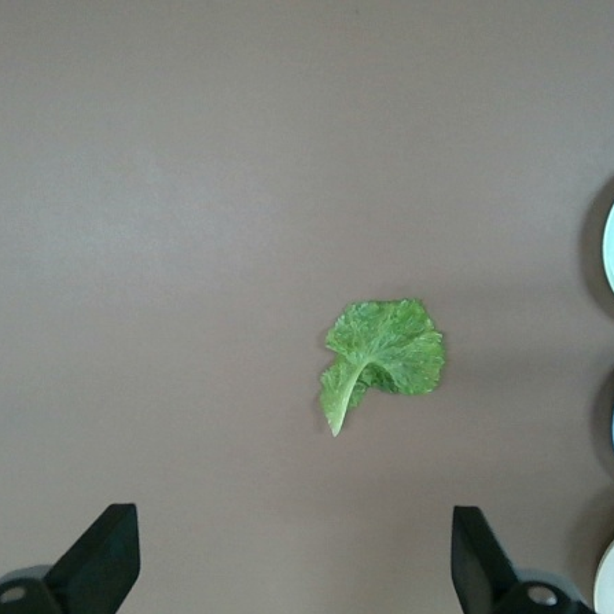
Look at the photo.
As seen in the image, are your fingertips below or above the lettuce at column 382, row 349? below
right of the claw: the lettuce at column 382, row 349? yes
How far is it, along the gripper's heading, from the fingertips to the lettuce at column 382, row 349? ~0.430 m
